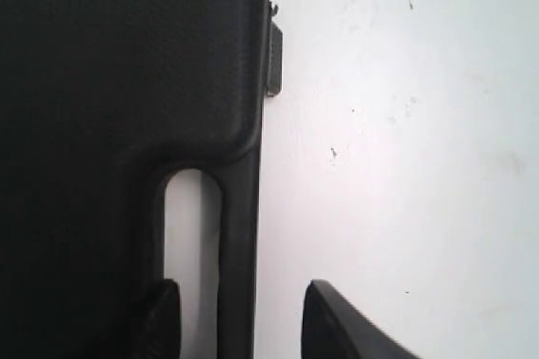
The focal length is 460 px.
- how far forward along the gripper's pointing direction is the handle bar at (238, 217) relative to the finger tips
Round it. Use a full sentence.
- The axial distance from the jaws to the handle bar at (238, 217) is 6 cm.
